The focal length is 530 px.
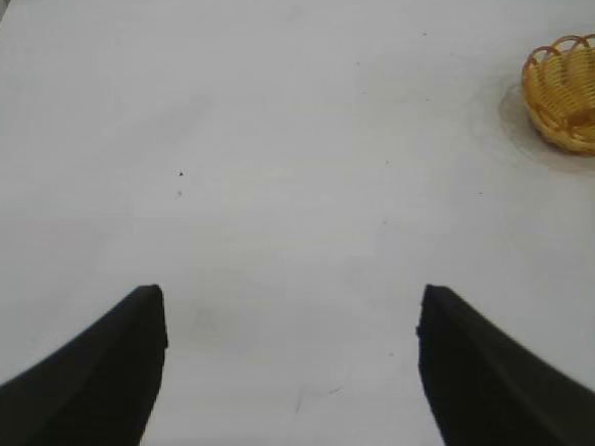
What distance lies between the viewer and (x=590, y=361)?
1.144 feet

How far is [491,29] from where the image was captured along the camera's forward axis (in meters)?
0.54

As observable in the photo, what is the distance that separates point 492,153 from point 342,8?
9.15 inches

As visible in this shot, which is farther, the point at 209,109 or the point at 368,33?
the point at 368,33

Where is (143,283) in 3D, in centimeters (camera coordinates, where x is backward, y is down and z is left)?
(-37.8, 4.3, 11.0)

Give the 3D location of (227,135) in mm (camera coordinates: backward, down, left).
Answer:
(-455, -76, 61)

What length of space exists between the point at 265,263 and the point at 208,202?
7.2 cm

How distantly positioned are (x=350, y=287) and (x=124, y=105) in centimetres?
26.5

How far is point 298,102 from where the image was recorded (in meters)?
0.48

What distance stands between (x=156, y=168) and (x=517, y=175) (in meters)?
0.30

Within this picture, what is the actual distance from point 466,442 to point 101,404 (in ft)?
0.20

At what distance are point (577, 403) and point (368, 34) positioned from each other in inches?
19.91

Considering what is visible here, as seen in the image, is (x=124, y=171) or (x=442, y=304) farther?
(x=124, y=171)

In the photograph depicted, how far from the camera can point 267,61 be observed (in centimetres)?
50.7

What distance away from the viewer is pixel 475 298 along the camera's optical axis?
0.37 metres

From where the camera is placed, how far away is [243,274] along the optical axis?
1.255 ft

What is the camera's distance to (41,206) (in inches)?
16.25

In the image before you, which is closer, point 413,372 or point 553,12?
point 413,372

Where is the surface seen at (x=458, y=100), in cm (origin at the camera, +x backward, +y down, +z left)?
(-48.1, -11.2, -14.7)

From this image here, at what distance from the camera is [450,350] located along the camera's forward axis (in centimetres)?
10.0

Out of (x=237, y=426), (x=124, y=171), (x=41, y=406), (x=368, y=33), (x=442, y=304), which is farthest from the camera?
(x=368, y=33)

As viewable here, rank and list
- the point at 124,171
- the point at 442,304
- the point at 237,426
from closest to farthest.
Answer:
the point at 442,304, the point at 237,426, the point at 124,171

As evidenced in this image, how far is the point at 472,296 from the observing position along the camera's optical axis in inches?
14.73
